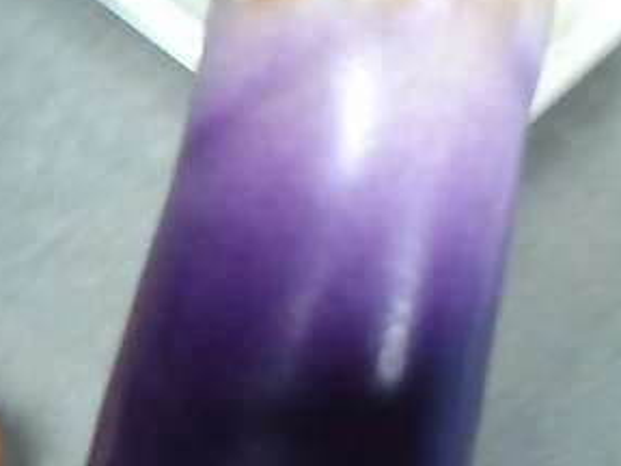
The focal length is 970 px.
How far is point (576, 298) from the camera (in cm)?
45.8
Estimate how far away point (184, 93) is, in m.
0.44
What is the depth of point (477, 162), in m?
0.09
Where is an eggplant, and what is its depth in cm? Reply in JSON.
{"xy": [281, 458], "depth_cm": 8.5}
